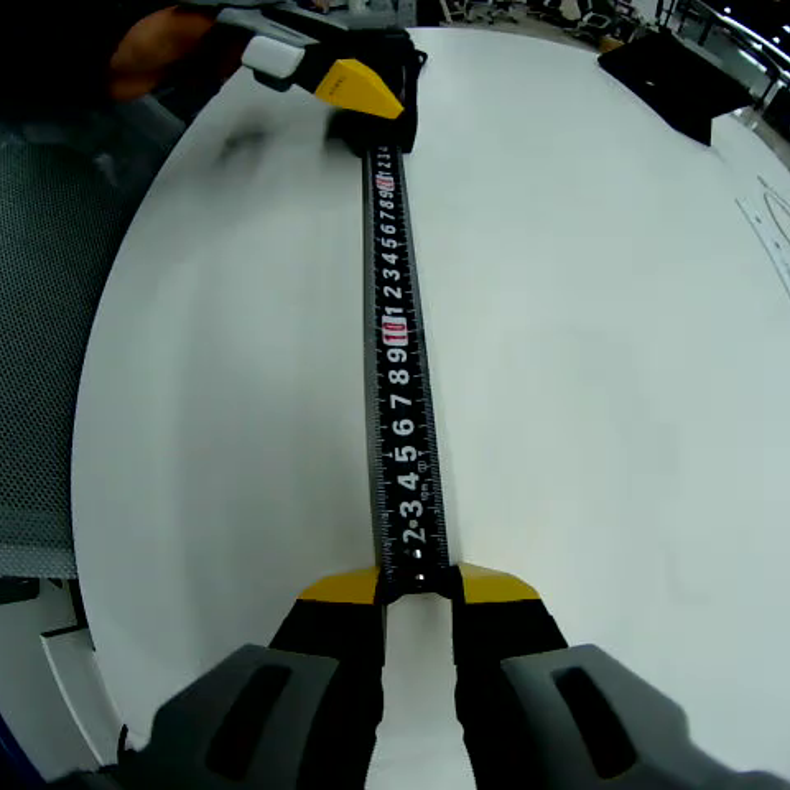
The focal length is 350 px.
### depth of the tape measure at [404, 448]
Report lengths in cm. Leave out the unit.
12.4

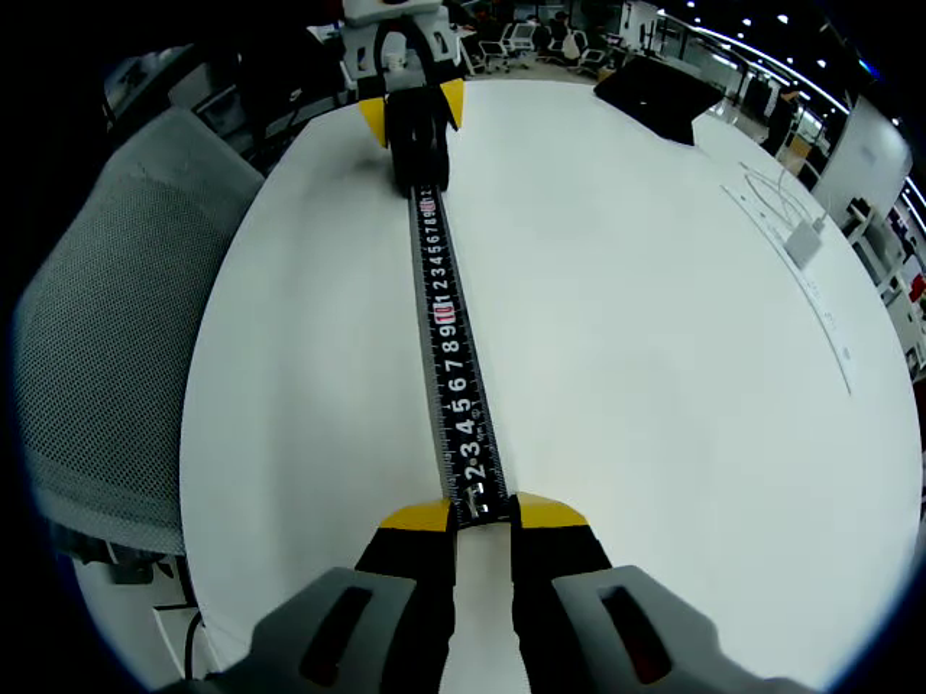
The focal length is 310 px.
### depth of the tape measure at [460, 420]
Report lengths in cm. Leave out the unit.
13.2

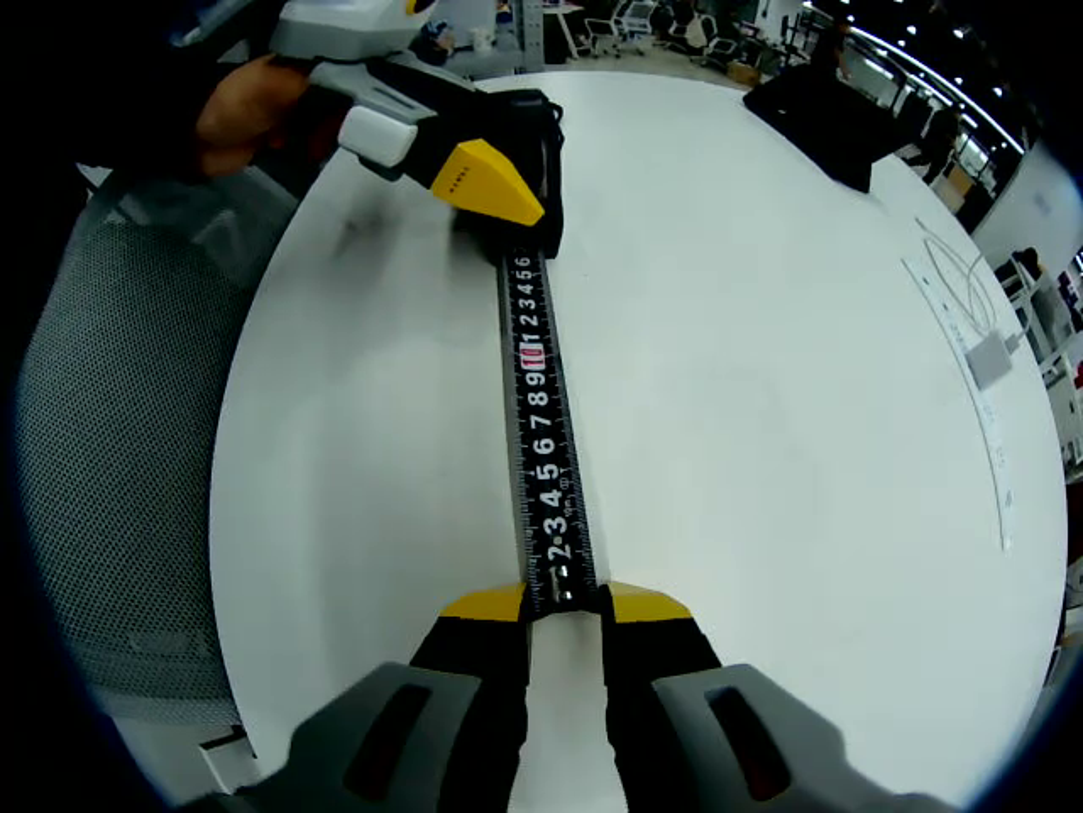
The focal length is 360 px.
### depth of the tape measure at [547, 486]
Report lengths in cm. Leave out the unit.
12.5

